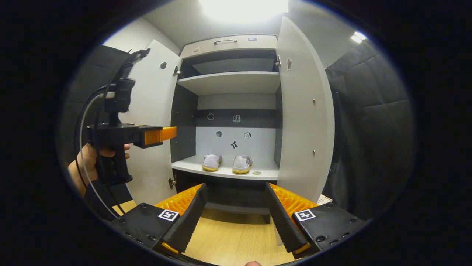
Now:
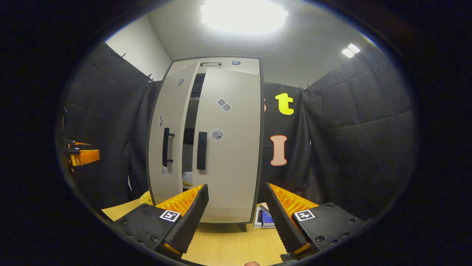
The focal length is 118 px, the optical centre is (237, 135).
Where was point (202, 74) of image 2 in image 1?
[218, 51]
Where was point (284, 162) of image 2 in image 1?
hidden
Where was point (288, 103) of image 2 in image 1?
hidden
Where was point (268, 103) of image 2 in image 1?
hidden
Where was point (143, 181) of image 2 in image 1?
hidden
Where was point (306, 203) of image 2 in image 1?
on the gripper
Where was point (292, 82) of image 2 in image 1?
hidden
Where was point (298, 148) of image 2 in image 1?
hidden
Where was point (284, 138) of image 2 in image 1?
hidden
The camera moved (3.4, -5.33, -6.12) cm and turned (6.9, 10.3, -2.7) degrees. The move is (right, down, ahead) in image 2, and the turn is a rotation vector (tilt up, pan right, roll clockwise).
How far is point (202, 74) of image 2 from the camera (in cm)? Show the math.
Same point in image 1: (218, 51)
Lens distortion: too large to triangulate
Estimated depth: about 50.9 cm
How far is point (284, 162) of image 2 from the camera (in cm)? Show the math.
Same point in image 1: hidden, so can't triangulate
Estimated depth: about 107.1 cm
